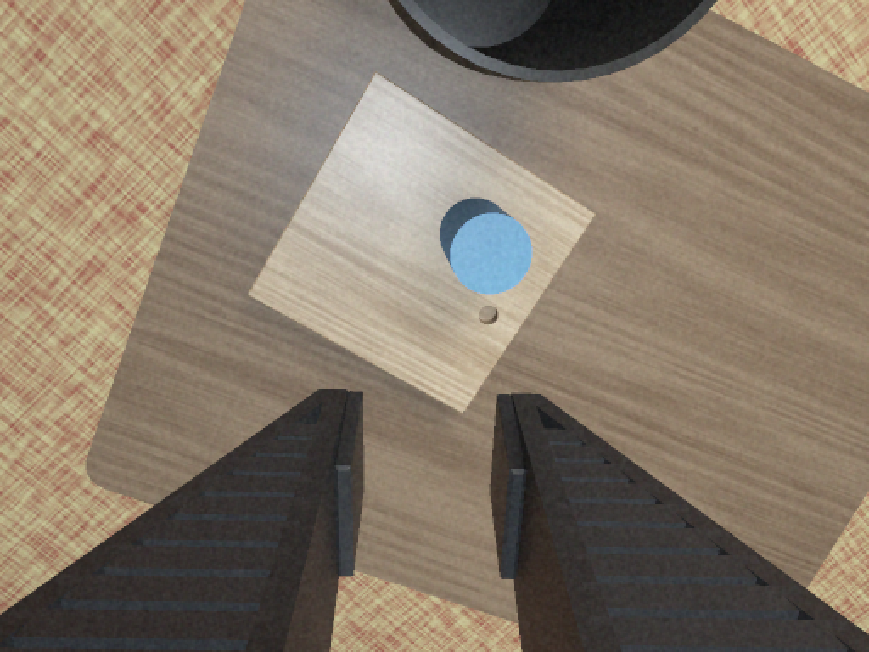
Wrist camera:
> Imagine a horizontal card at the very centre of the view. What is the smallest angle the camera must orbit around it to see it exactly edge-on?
~73 degrees
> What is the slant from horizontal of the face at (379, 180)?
~0 degrees
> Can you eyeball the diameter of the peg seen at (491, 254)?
~1.0 in
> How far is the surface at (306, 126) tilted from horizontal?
~0 degrees
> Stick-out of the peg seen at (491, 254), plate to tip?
~1.5 in
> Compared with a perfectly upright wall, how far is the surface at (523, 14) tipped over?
~90 degrees
